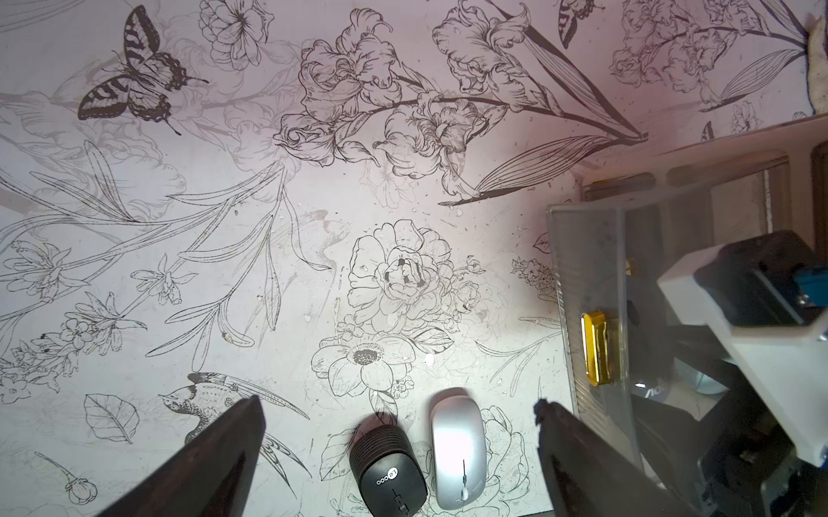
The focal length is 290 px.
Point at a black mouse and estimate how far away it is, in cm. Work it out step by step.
Pixel: (386, 471)
Opposite edges: (357, 485), (416, 463)
Span in pixels = sqrt((416 - 357)^2 + (485 - 463)^2) = 63 px
True span ≈ 5.6 cm
Distance = focal length * true span / span in pixels = 290 * 5.6 / 63 = 25.8 cm
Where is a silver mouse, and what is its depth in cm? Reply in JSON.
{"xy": [458, 438], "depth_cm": 28.5}
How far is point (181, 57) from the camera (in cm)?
22.9
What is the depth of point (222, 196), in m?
0.242
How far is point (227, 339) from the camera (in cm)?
25.1
